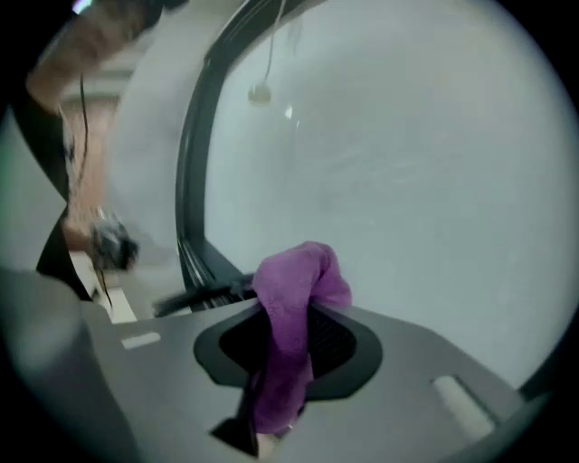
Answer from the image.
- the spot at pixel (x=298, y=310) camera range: 8.1cm
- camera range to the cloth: 8.0cm
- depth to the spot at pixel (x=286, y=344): 7.6cm
